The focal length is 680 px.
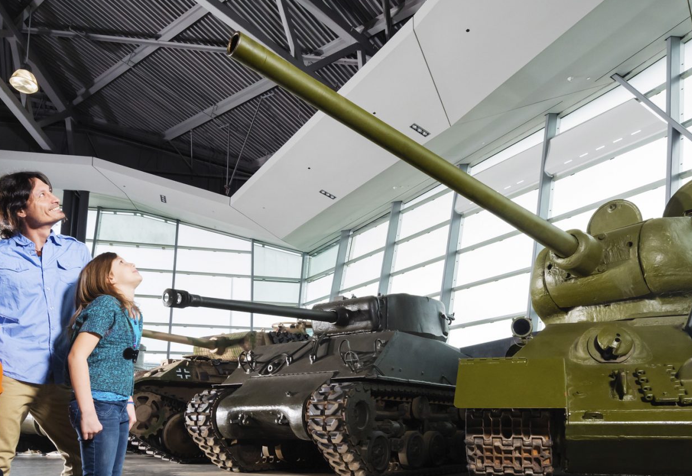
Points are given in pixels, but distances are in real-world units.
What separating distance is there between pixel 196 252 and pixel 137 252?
1.79 meters

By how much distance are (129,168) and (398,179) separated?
24.6 ft

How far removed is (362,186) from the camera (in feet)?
54.6

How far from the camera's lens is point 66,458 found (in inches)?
110

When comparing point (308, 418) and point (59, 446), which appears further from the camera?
point (308, 418)

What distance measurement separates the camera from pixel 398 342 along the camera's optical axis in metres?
8.43

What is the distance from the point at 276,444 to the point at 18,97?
41.0ft

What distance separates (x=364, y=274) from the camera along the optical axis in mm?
19148

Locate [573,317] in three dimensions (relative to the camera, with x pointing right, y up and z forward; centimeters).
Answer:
(206, -74, 614)

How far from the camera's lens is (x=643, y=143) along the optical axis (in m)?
12.0

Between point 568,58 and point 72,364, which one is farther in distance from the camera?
point 568,58

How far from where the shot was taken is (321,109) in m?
3.85

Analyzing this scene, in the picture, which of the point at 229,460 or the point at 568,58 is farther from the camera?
the point at 568,58

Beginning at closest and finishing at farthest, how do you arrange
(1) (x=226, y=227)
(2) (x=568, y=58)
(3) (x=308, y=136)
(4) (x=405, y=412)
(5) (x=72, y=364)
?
(5) (x=72, y=364), (4) (x=405, y=412), (2) (x=568, y=58), (3) (x=308, y=136), (1) (x=226, y=227)

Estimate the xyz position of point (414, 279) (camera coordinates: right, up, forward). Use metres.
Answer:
(1.66, -1.06, 16.69)

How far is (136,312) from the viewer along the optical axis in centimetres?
279

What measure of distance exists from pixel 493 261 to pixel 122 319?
12304 millimetres

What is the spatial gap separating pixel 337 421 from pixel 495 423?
2.58 meters

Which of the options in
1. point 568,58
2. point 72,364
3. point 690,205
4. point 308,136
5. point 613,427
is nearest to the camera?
point 72,364

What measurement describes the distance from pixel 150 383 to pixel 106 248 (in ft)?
41.4

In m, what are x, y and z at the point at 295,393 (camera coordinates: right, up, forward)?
(-0.56, -1.76, 7.51)

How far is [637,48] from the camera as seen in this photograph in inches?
474

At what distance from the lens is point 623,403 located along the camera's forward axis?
4121 mm
